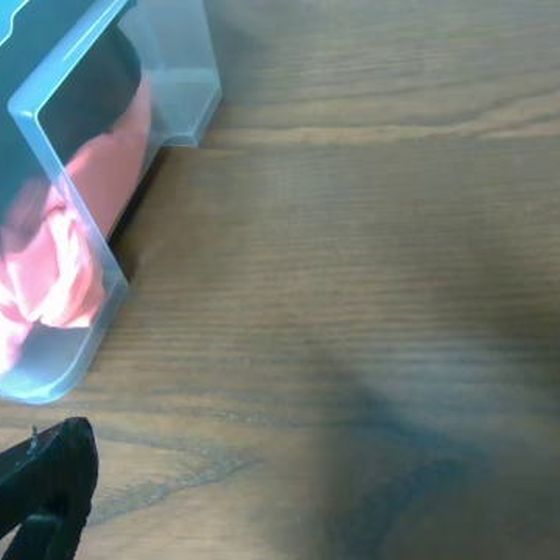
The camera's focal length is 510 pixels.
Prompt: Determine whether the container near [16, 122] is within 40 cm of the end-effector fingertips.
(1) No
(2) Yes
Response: (2) Yes

